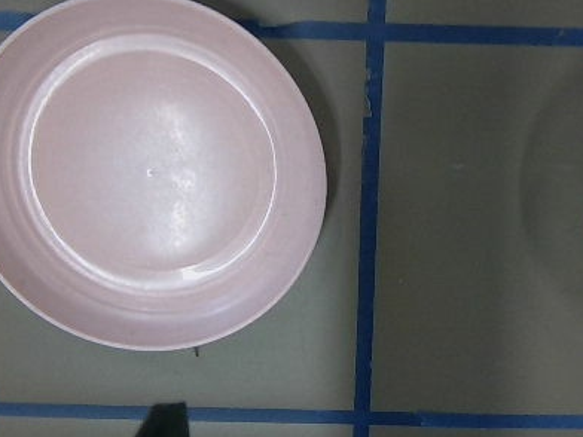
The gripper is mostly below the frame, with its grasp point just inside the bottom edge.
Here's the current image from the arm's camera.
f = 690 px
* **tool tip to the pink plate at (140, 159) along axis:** 25 cm
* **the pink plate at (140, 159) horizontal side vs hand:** left
